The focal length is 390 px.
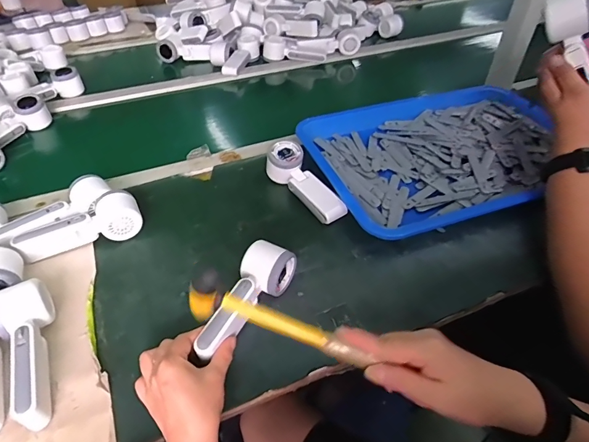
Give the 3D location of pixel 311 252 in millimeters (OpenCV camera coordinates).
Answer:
(23, 44, 549)

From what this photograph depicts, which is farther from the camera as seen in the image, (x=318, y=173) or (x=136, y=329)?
(x=318, y=173)

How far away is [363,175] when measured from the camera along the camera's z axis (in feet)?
2.137

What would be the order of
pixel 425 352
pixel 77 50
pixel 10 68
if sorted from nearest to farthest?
pixel 425 352
pixel 10 68
pixel 77 50

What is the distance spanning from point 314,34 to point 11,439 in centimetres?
104.3

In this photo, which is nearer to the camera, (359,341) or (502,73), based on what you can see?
(359,341)

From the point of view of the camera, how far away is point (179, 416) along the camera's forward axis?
34.4cm

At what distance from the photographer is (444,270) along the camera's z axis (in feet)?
1.788

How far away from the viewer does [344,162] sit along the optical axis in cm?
67.4

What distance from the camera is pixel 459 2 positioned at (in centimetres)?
147.5

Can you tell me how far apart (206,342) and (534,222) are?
46.7 cm

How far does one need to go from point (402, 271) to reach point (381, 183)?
18.2 cm

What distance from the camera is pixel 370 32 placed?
1190mm

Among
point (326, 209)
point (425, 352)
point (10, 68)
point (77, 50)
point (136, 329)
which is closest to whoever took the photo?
point (425, 352)

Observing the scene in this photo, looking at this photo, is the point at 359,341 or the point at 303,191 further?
the point at 303,191

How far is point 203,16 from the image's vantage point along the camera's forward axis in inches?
42.61

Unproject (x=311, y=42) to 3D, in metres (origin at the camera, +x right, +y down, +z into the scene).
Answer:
(0.043, -0.479, 1.045)

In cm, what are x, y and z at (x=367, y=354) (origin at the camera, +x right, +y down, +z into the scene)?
(6.3, 11.6, 34.4)

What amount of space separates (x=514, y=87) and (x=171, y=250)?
85.3cm

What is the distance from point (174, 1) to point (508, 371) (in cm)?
129.0

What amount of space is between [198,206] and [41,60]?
733 millimetres

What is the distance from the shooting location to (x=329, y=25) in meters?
1.102

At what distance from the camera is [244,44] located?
101.8 centimetres
